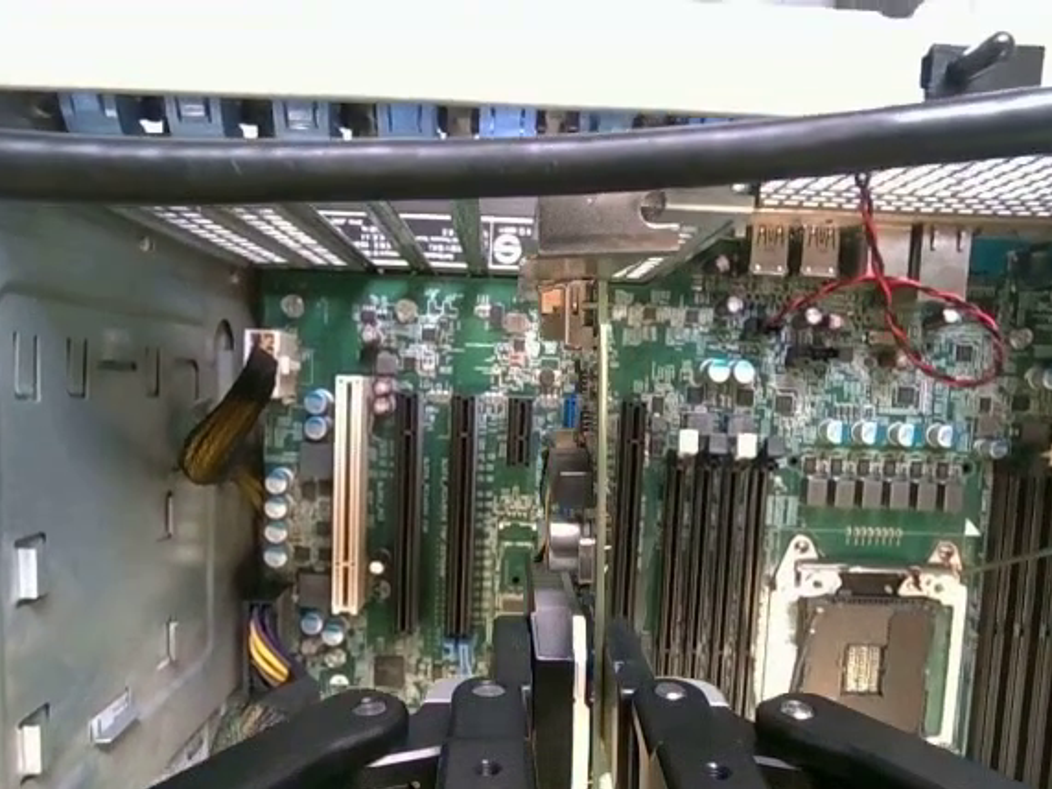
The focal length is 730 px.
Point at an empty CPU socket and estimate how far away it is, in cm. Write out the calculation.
Position in the image: (863, 646)
Edges: (769, 613), (963, 660)
Apparent size = √((963 − 769)² + (660 − 613)²) = 200 px
Actual size ≈ 7.8 cm
Depth = focal length × actual size ÷ apparent size = 730 × 7.8 ÷ 200 = 28.5 cm
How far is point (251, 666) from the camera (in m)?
0.248
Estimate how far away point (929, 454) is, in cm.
27.1
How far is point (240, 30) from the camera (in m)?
0.111
